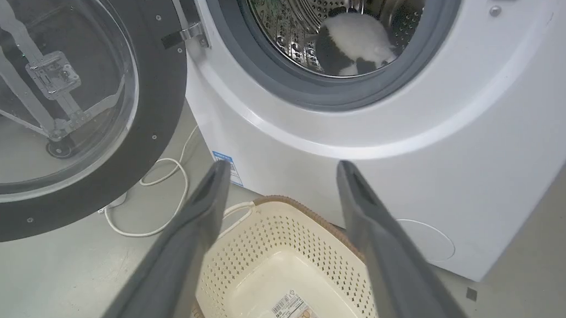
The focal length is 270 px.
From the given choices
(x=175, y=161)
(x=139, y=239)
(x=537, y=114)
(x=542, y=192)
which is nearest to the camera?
(x=537, y=114)

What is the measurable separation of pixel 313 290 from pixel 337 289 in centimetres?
4.7

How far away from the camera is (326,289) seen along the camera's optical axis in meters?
0.519

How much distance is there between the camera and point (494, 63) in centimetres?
26.3

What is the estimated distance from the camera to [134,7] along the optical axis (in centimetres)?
35.9

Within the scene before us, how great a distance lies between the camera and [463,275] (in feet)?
1.549

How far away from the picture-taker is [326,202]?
55.0 centimetres

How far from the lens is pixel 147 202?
0.793m

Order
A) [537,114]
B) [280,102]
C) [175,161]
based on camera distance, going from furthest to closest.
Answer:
[175,161] → [280,102] → [537,114]

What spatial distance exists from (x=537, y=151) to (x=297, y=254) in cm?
43.5

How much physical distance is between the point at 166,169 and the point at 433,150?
80.4cm

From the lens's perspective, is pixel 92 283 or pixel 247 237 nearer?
pixel 247 237

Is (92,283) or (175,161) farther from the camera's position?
(175,161)

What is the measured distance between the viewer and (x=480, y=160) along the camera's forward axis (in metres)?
0.317

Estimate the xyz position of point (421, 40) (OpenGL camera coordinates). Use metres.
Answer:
(0.147, 0.127, -0.285)

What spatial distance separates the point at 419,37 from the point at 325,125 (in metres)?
0.190

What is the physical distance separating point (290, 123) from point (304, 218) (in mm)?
176

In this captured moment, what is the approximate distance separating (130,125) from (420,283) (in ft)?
1.430

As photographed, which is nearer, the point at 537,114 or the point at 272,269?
the point at 537,114

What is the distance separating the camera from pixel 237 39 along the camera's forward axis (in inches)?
16.80

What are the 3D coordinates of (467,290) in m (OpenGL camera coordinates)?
(0.333, -0.239, -0.486)

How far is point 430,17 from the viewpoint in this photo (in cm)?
26.7

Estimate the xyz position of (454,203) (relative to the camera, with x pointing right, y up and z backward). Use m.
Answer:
(0.240, -0.062, -0.380)
